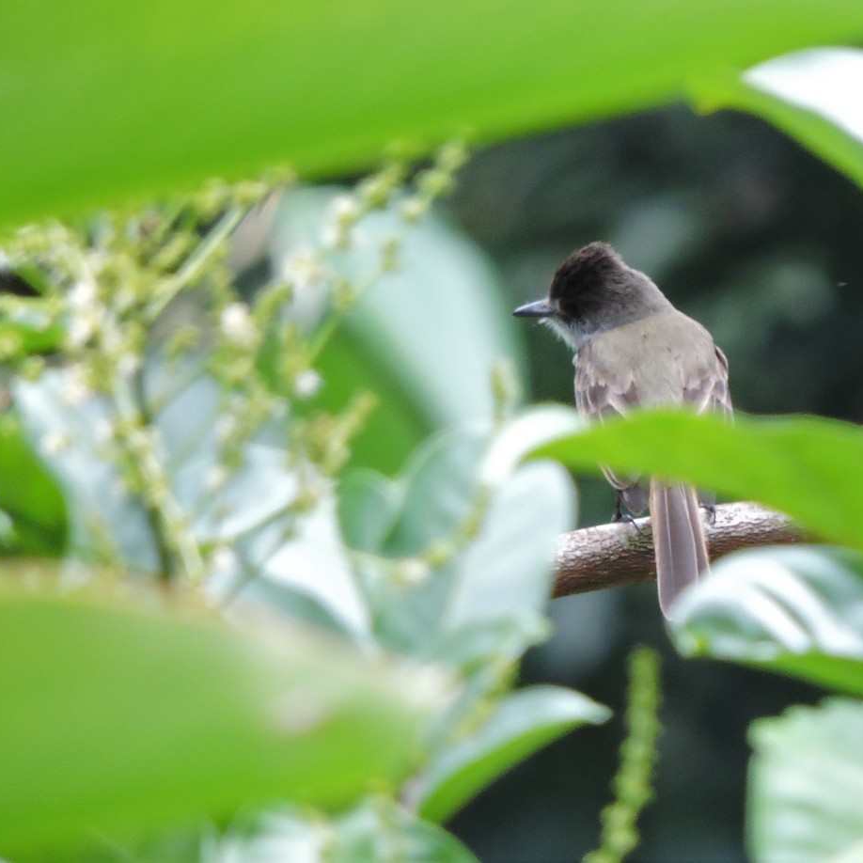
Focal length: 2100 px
Question: For my lab report, what is the width of the blurred green leaf at column 406, row 325?
Answer: 8.2 cm.

Question: Along the viewing direction, how far away is the blurred green leaf at column 406, row 325?
Answer: 83.4 cm.

